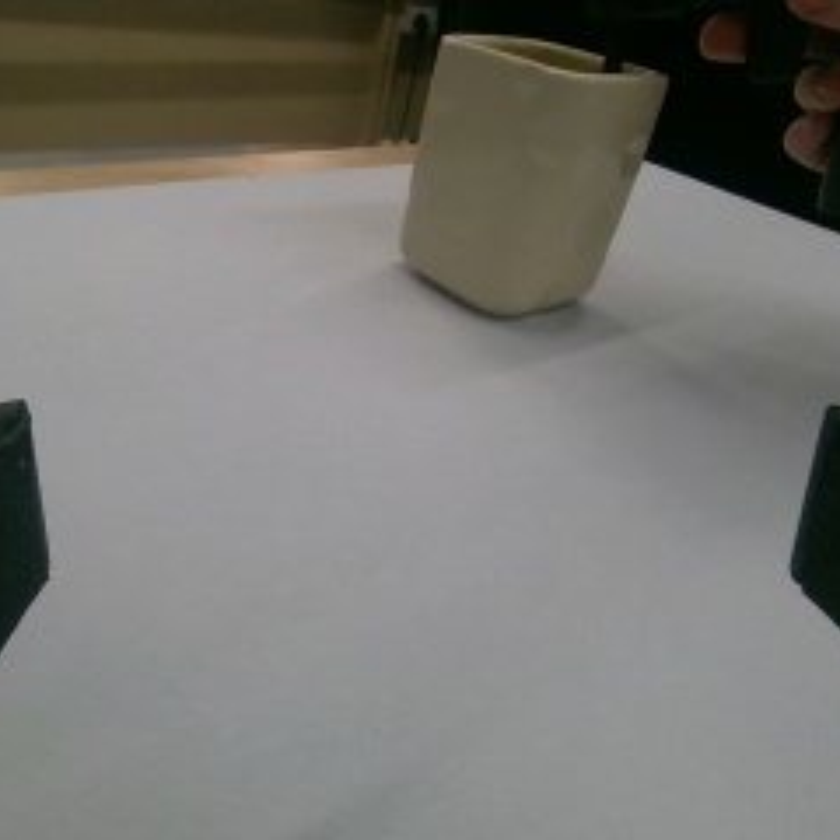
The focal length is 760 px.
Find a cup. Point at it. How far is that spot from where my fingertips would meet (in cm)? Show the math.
Where the fingertips would meet: at (407, 433), depth ≈ 11.2 cm
Cup: at (537, 124), depth ≈ 30.3 cm
Ahead = object depth − fingertip depth = 30.3 − 11.2 = 19.1 cm
Right of the fingertips ≈ 6.9 cm
Down from the fingertips ≈ -12.0 cm
Straight-line distance = √(ahead² + right² + down²) = √(19.1² + 6.9² + (-12.0)²) = 23.6 cm
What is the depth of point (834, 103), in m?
0.305
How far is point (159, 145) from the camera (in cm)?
169.4
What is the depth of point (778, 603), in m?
0.225
